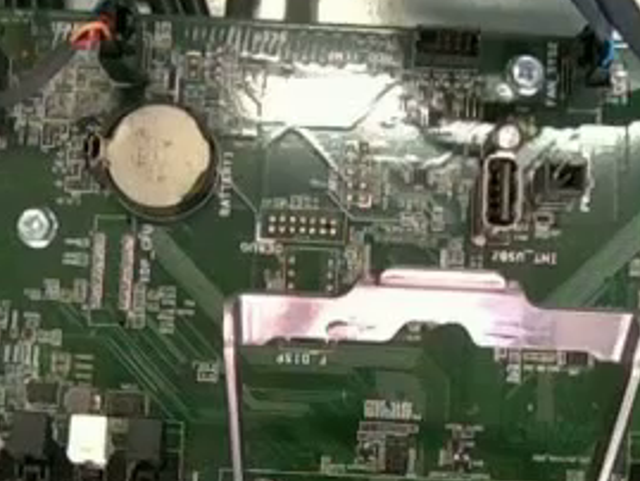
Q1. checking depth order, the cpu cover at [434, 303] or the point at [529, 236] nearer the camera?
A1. the cpu cover at [434, 303]

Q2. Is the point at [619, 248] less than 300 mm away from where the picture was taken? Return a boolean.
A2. true

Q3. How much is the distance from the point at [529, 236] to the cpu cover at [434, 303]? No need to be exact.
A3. 60 mm

